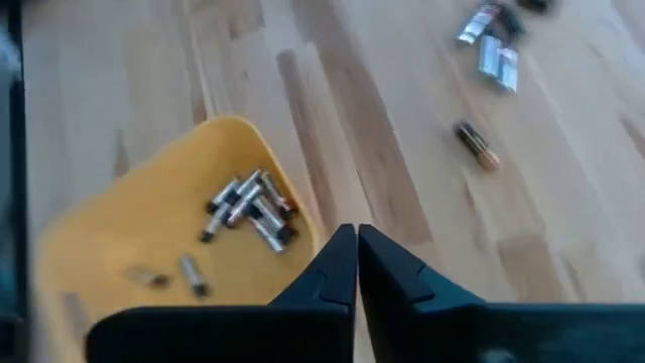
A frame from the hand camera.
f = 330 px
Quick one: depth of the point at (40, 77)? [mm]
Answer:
approx. 417 mm
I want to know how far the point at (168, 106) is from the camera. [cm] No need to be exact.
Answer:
approx. 37 cm
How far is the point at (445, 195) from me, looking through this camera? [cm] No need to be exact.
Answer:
approx. 29 cm
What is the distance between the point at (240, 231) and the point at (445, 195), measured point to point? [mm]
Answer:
approx. 194 mm
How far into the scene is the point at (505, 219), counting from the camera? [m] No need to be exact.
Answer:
approx. 0.27 m
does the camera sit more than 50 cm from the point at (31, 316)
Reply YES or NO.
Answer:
NO
